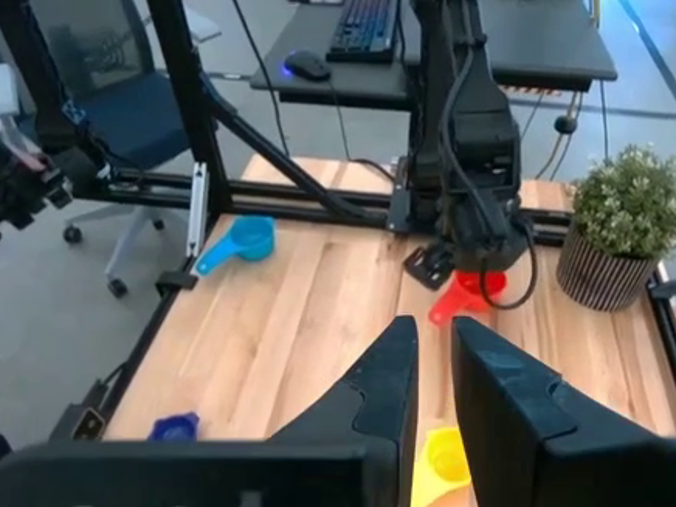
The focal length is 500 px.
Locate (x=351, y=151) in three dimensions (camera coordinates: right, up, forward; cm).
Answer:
(7.0, 49.8, 244.6)

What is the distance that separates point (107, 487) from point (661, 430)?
730 mm

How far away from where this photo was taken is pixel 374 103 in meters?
1.102

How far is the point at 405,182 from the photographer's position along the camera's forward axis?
2.995 feet

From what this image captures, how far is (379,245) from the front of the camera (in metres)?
0.850

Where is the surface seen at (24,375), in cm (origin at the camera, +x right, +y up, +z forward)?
(-98.3, -38.6, 168.4)

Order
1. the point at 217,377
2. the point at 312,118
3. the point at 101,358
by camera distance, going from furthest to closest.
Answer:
the point at 312,118 → the point at 101,358 → the point at 217,377

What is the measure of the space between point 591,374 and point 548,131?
2.340 metres

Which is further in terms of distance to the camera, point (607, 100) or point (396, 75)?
point (607, 100)

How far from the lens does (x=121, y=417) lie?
0.658 meters

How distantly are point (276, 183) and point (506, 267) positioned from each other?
50.9 cm

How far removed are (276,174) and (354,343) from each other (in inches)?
16.24

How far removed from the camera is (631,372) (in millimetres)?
652

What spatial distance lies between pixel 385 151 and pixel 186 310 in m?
1.825

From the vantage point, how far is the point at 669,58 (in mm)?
3349

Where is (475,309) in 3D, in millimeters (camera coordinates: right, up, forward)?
(205, -83, 732)

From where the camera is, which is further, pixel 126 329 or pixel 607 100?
pixel 607 100

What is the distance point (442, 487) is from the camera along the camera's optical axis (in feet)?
1.779

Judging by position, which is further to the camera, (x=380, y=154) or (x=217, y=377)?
(x=380, y=154)

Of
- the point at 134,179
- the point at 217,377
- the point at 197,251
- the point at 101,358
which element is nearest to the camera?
the point at 217,377

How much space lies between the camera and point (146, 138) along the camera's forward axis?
5.336ft

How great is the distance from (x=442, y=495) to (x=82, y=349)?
152.1 cm

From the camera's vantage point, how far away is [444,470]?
56.1cm
